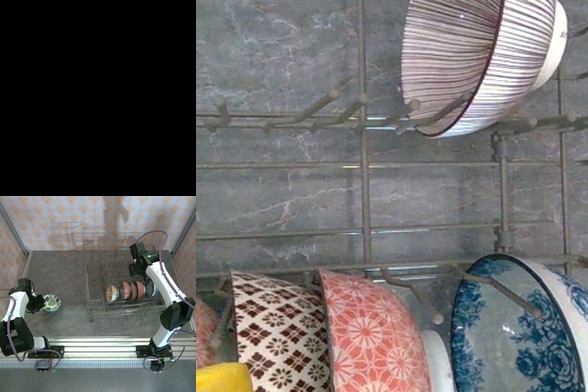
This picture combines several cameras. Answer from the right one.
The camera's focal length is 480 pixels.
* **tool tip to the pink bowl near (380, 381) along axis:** 64 millimeters
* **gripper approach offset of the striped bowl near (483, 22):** 232 millimeters
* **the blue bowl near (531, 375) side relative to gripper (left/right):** Right
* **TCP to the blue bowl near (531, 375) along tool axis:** 143 millimeters
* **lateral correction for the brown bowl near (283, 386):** Left
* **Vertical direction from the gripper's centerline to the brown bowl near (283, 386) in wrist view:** Down
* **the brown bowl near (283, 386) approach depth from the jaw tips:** 65 millimeters
